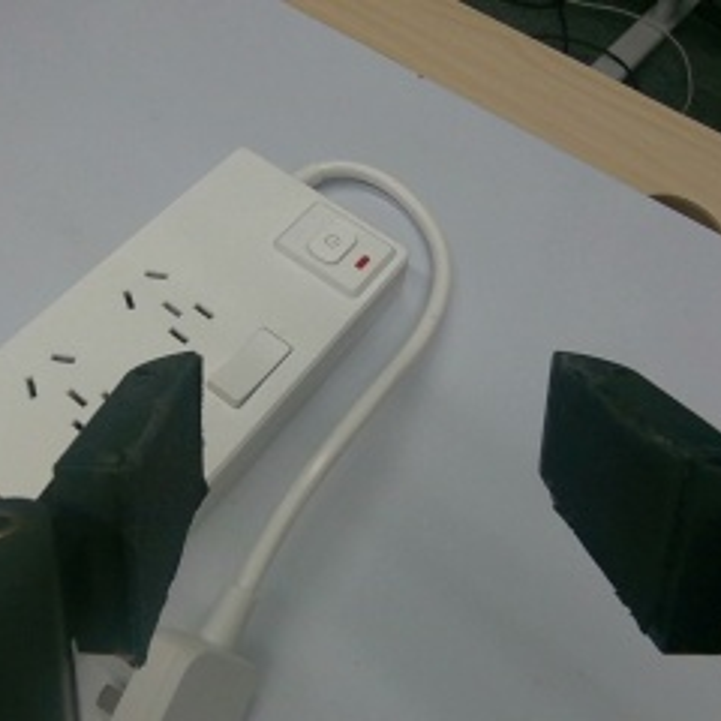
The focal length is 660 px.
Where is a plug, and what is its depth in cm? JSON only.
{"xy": [193, 683], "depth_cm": 16.5}
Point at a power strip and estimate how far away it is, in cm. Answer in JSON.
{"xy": [250, 277], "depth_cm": 23.9}
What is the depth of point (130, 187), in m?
0.288
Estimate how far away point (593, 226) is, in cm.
29.0
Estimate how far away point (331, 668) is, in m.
0.201
